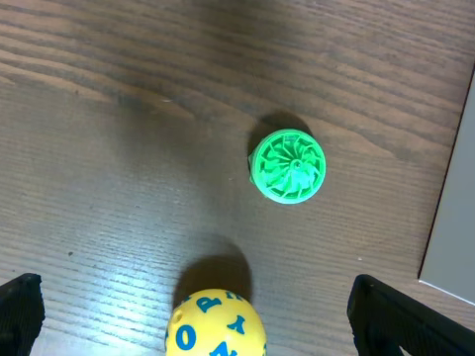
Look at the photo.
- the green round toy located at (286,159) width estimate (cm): 5
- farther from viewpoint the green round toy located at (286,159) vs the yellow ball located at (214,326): green round toy
